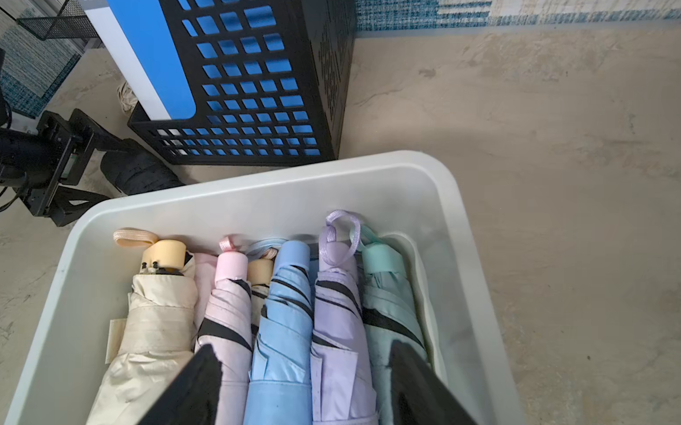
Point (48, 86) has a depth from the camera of 58 cm.
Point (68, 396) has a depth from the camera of 20 cm.
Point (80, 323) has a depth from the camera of 21 cm.
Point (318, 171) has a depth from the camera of 21 cm.
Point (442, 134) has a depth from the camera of 38 cm.
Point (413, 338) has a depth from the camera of 25 cm.
